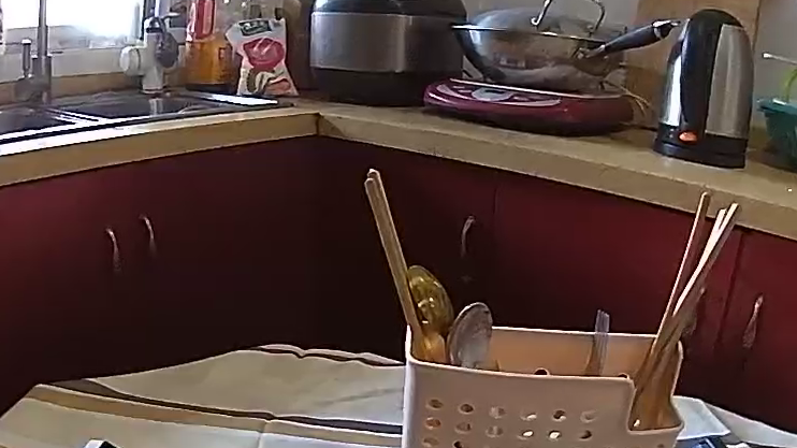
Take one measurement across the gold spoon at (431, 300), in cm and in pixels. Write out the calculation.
Actual size ~ 5.0 cm
Edges: (416, 264), (446, 335)
Size in pixels = sqrt((446 - 416)**2 + (335 - 264)**2) = 77 px
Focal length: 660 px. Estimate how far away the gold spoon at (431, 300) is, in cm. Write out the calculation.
Distance = focal length * actual size / size in pixels = 660 * 5.0 / 77 = 42.9 cm
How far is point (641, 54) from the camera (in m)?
1.25
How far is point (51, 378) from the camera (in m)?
0.81
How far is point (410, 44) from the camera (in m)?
1.20
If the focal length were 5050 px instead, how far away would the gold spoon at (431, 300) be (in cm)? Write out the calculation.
Distance = focal length * actual size / size in pixels = 5050 * 5.0 / 77 = 327.9 cm
